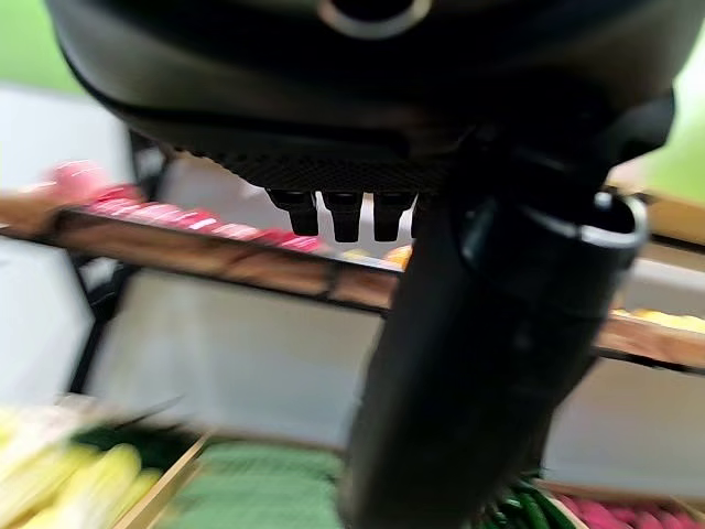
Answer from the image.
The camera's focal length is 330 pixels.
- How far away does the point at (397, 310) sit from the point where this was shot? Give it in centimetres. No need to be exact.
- roughly 7 cm
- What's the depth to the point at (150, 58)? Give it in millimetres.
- roughly 42 mm
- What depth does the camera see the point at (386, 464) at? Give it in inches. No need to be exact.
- roughly 3 in
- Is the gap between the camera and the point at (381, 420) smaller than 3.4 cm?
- no
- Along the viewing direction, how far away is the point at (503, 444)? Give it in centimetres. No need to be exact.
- roughly 6 cm
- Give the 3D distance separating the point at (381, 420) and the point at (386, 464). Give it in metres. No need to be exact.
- roughly 0.01 m
